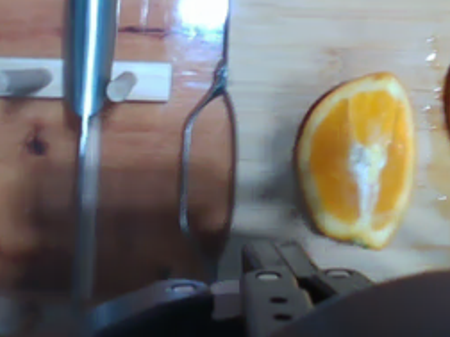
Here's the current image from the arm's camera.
Edge to edge, how wide is the orange at (358,129), in cm? Answer: Around 5.3 cm across.
For this image, determine the depth of the cutting board. Measure in cm. Answer: Approximately 39.5 cm.
